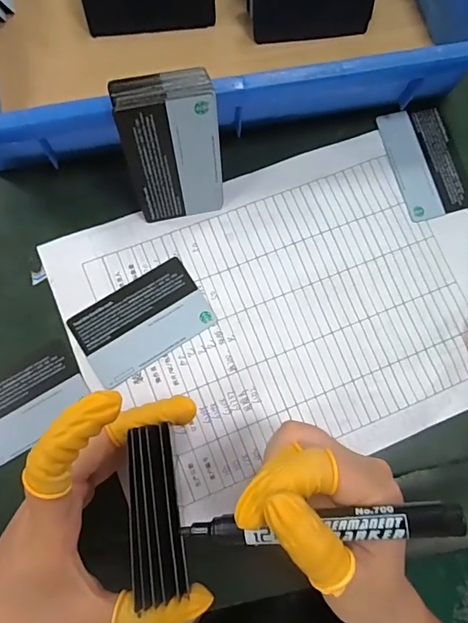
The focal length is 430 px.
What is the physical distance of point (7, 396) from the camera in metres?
0.27

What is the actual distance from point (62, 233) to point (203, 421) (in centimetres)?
15.7

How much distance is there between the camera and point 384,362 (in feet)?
0.96

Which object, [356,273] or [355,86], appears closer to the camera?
[355,86]

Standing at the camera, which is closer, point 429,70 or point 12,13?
point 429,70

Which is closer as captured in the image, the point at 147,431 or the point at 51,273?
the point at 147,431

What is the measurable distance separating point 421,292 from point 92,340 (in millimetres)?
227

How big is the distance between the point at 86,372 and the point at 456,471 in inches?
10.11

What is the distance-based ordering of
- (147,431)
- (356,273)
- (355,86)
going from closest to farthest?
(147,431), (355,86), (356,273)

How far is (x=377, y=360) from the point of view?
292 mm

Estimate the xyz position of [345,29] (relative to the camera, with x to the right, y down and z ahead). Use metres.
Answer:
(0.083, -0.210, 0.325)

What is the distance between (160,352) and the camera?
283 mm

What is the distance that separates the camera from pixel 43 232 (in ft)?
0.95

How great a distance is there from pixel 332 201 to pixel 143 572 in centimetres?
25.7

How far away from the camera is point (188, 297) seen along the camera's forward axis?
29.1 cm

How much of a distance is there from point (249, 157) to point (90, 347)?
0.17 metres

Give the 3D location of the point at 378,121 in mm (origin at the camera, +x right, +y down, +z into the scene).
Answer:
(108, -141, 323)

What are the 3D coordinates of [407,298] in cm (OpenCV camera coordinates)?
(12.2, -0.9, 30.1)

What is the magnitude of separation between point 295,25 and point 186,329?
9.18 inches

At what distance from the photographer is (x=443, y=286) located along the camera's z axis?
304 millimetres

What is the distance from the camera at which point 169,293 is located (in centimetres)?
29.0

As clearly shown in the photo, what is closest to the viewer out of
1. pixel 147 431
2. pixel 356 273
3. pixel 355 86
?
pixel 147 431

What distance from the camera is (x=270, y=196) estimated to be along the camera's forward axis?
30.8cm
